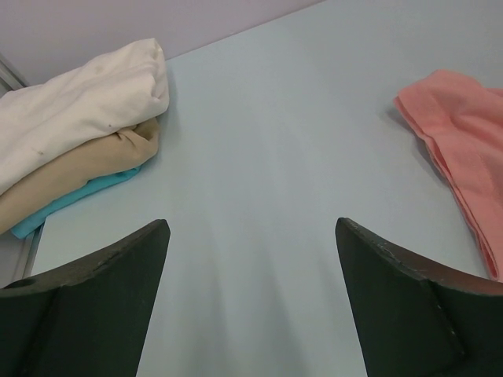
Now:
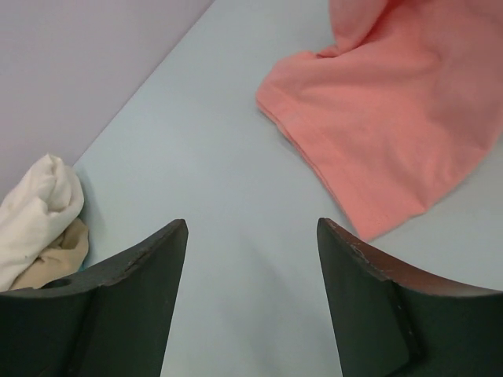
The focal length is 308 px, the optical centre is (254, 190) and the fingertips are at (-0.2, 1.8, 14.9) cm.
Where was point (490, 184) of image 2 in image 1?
out of view
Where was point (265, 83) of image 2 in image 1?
[419, 85]
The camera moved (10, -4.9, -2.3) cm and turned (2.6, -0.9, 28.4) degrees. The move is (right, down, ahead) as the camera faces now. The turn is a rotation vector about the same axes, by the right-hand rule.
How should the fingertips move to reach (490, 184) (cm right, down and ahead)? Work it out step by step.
In image 1: out of view, so can't triangulate
Estimated depth ≈ 20.2 cm
Right of the camera ≈ 15.7 cm
Down from the camera ≈ -0.4 cm
From the fingertips = (right, down, depth) - fingertips = (15.7, -0.4, 20.2) - (-0.2, 1.8, 14.9) = (15.9, -2.2, 5.3) cm
Would closing now pinch that exact spot? no
